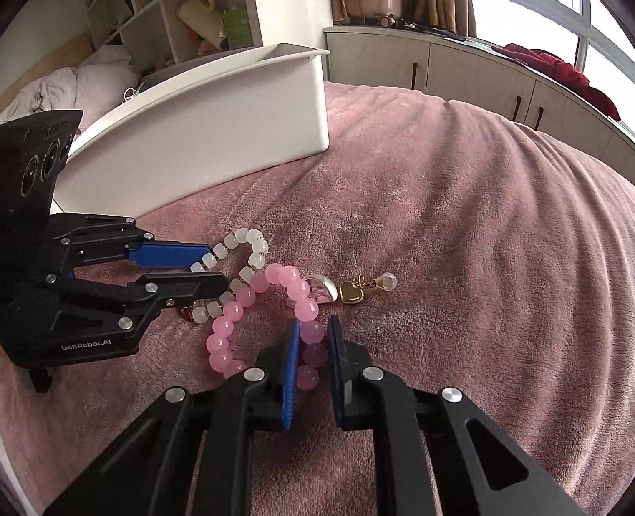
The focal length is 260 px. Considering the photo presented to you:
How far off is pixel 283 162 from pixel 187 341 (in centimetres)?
17.1

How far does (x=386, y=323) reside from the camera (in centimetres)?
11.9

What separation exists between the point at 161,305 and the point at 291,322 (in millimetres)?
68

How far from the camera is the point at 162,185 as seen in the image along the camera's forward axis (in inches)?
7.68

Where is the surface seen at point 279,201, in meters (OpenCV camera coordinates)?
(-0.028, -0.042, 0.187)

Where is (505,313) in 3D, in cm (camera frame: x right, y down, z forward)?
(9.8, 2.9, 10.6)

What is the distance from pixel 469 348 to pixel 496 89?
849mm

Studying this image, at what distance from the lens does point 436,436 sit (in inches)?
2.19

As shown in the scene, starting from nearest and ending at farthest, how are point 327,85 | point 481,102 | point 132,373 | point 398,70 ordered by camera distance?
point 132,373 < point 327,85 < point 481,102 < point 398,70

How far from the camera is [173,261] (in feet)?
0.511

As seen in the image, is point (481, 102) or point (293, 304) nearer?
point (293, 304)

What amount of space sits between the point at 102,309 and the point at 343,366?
4.42 inches

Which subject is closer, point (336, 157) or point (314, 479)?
point (314, 479)

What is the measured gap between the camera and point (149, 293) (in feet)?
0.354

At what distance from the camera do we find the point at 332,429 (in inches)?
3.56

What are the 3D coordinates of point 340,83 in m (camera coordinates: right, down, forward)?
(0.085, -0.642, 0.784)

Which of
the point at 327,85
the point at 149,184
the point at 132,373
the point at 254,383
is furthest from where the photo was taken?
the point at 327,85

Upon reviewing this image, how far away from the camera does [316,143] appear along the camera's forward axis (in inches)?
8.58

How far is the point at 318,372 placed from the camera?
0.108 meters

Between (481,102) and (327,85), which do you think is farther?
(481,102)

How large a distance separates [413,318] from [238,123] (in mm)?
186

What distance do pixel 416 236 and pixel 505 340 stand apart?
0.083m

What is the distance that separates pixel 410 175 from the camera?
188mm
